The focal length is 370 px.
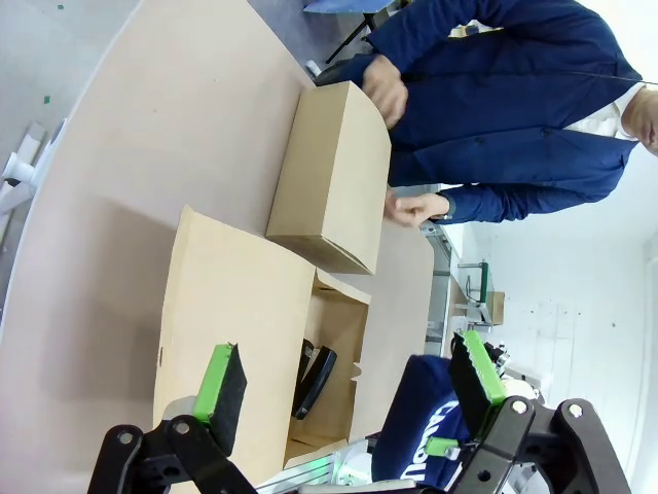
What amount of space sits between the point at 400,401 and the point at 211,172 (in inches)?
13.32

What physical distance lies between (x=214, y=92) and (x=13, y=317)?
31.5 cm

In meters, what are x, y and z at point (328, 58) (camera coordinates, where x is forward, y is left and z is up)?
(2.116, 0.003, 1.211)

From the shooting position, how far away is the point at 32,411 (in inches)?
8.33

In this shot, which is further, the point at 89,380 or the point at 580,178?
the point at 580,178

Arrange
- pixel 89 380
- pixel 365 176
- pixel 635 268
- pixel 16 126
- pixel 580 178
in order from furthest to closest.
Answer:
1. pixel 635 268
2. pixel 16 126
3. pixel 580 178
4. pixel 365 176
5. pixel 89 380

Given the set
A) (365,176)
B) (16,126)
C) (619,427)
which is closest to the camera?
(365,176)

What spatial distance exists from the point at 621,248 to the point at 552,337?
120.4cm

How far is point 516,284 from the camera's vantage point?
133.43 inches

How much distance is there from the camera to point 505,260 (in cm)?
352.9

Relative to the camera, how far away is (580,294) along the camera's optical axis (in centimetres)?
305.5

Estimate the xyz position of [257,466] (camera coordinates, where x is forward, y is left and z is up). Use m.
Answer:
(0.330, 0.072, -0.217)

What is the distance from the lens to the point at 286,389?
15.17 inches

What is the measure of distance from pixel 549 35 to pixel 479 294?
6.581ft

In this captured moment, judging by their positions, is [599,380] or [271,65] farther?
[599,380]

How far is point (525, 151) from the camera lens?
2.222ft

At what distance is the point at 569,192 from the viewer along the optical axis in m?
0.733

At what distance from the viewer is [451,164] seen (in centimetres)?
77.1

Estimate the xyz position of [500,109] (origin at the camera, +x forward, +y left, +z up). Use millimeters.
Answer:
(649, -339, 283)

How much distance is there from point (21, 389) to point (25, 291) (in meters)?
0.079

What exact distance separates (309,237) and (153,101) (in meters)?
0.236

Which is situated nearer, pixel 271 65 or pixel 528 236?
pixel 271 65

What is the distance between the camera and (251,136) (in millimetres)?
449
